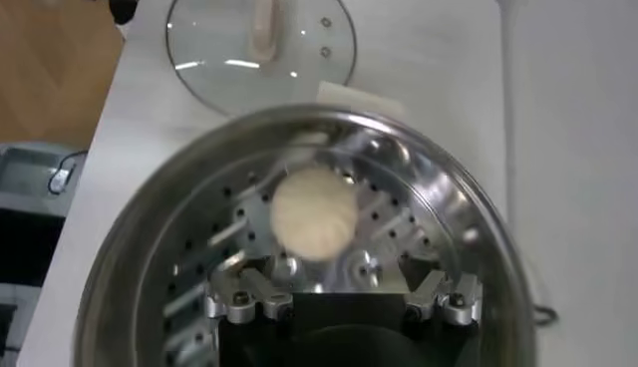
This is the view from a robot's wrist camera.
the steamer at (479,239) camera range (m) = 0.250
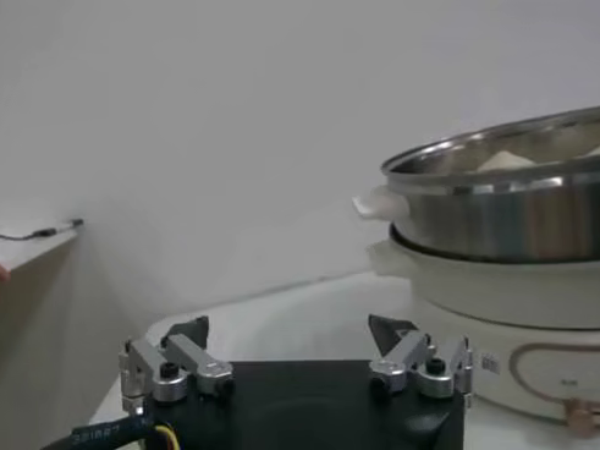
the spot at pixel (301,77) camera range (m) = 0.663
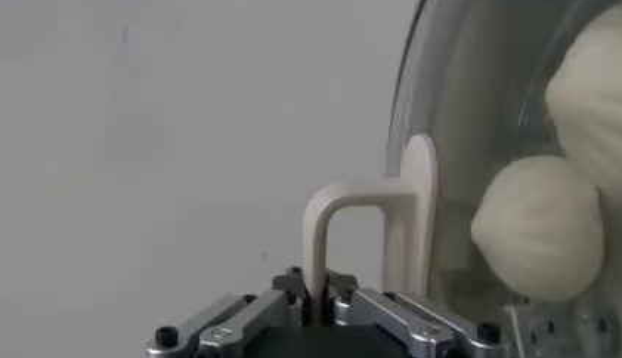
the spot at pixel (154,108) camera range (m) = 0.475
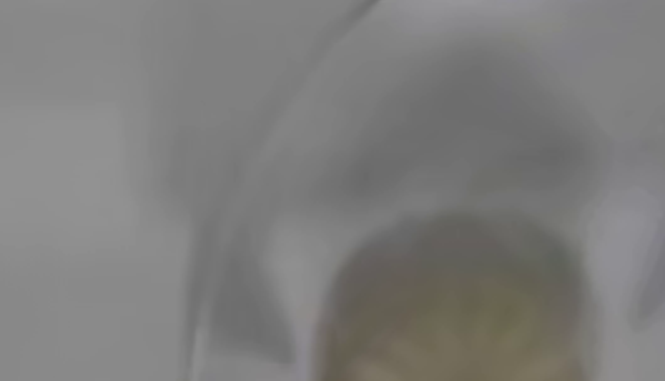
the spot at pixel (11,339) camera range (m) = 0.272
